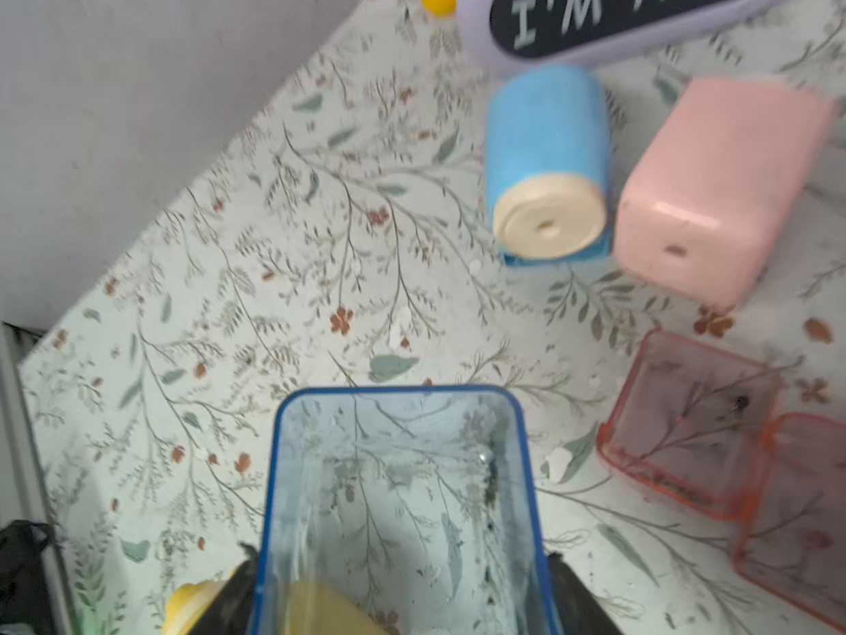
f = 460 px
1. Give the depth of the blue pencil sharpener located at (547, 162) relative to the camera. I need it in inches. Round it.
Close to 7 in.
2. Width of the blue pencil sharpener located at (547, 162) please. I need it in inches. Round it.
2 in wide.
